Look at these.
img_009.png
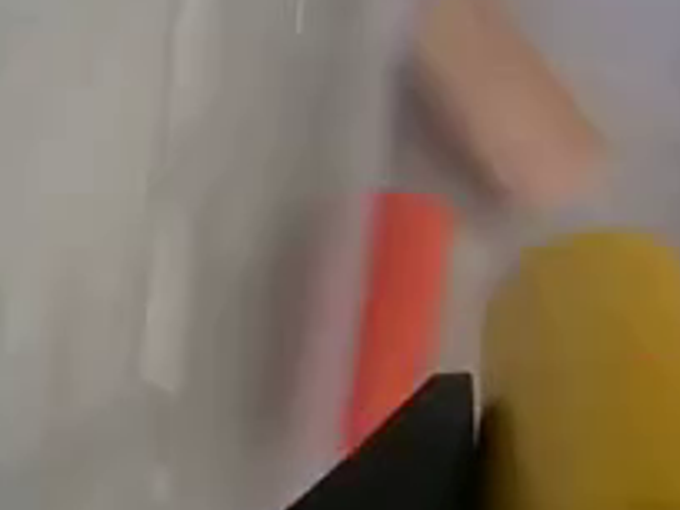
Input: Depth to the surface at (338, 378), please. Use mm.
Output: 278 mm
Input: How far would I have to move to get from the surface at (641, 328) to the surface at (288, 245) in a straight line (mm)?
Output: 184 mm
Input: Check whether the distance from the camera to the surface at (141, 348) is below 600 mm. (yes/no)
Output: Yes
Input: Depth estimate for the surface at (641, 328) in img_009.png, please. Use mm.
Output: 102 mm
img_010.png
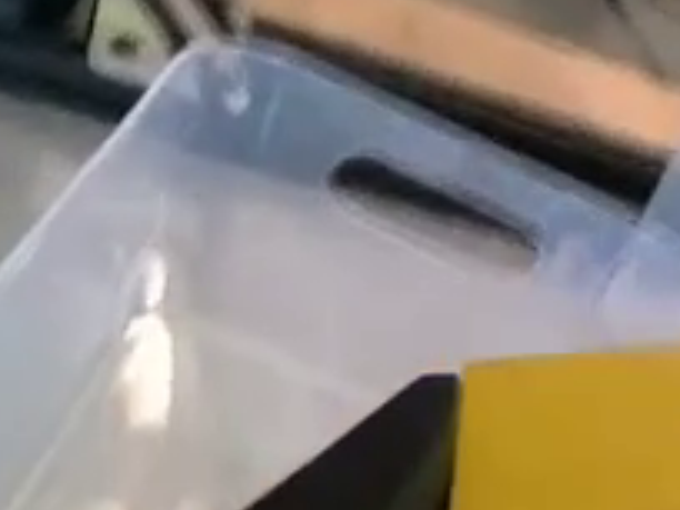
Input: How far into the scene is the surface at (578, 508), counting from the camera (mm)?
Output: 90 mm
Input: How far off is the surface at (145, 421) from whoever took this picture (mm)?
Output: 277 mm
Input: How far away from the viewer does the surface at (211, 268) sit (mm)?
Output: 331 mm
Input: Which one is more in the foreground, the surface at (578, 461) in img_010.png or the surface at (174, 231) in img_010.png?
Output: The surface at (578, 461) in img_010.png
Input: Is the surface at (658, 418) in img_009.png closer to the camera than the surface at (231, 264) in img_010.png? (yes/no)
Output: Yes
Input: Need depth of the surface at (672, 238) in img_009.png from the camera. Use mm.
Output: 317 mm
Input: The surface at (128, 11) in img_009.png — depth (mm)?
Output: 278 mm
